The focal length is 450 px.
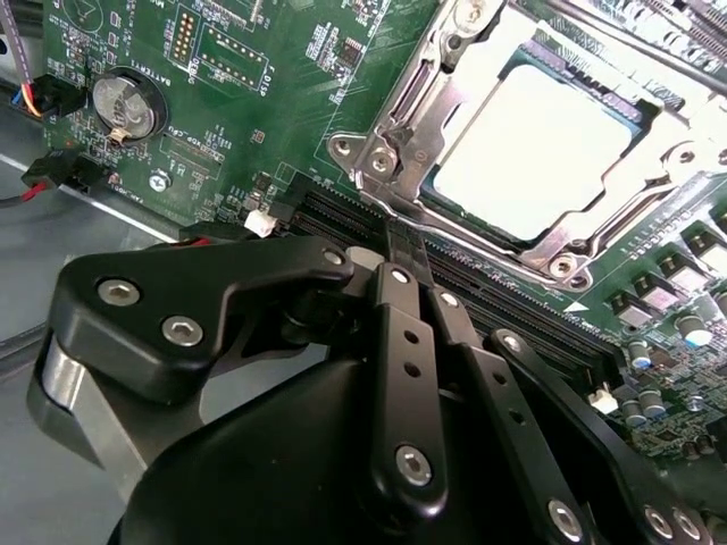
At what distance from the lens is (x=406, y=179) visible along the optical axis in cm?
13.7

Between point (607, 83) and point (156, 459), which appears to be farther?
point (607, 83)

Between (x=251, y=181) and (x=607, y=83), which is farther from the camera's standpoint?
(x=251, y=181)

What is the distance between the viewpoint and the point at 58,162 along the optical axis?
14.7cm

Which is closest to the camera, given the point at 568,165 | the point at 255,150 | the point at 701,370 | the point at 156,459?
the point at 156,459

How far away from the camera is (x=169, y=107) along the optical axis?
0.144m

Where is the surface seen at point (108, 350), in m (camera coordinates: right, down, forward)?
(-0.038, 0.012, 0.067)

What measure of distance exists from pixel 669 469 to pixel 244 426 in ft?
0.759

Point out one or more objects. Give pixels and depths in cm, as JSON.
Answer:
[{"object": "thin metal lever", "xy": [484, 242], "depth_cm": 14.9}, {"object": "silvery cpu cover", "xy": [424, 84], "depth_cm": 12.0}]

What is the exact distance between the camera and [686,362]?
0.173 metres

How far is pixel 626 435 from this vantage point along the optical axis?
0.204 meters

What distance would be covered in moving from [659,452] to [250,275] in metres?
0.220

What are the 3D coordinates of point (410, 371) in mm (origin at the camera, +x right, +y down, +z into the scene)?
(9, 19, 85)

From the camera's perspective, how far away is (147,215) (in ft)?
0.558

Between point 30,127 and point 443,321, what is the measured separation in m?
0.171

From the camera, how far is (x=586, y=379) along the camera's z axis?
176 mm

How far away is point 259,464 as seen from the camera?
61mm

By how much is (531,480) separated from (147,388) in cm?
6.1
